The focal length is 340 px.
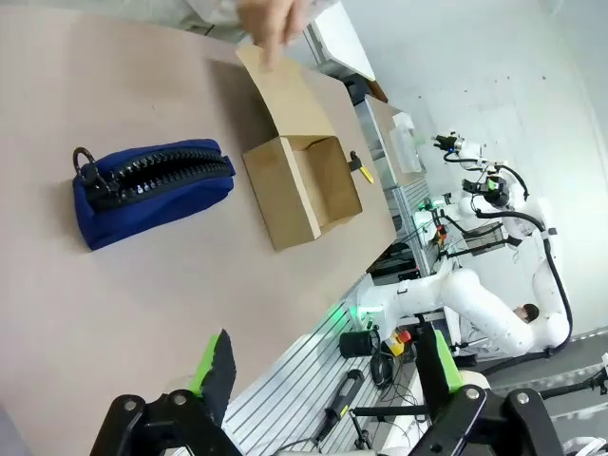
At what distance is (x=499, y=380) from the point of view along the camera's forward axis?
3.09 m

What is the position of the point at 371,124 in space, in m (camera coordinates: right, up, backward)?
(0.401, 0.642, -1.951)

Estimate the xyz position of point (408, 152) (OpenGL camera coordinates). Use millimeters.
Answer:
(658, 512, -2080)

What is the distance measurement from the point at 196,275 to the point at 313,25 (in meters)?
1.11

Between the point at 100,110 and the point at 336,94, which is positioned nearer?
the point at 100,110

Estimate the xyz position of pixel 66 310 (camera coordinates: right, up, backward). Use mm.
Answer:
(-244, -79, -288)

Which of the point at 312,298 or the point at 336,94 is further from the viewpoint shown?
the point at 336,94

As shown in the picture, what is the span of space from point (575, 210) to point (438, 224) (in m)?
1.98

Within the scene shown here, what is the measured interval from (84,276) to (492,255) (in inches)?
148.71

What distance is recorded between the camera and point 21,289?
0.25 metres

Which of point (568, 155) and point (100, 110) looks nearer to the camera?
point (100, 110)

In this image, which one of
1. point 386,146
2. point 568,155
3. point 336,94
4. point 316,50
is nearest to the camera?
point 336,94

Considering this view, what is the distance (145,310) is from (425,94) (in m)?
3.51

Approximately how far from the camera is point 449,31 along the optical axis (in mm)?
2827

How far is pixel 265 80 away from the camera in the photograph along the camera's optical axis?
583 millimetres

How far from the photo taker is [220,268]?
0.49m

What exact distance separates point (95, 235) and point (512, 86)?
3.61 metres

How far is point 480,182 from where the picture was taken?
102.7 centimetres

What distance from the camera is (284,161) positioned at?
0.55m

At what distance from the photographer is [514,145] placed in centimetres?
290.5

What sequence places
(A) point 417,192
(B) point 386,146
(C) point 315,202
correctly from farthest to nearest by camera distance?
1. (A) point 417,192
2. (B) point 386,146
3. (C) point 315,202

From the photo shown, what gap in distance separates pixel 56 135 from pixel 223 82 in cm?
35.9

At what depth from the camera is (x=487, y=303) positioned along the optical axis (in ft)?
2.92
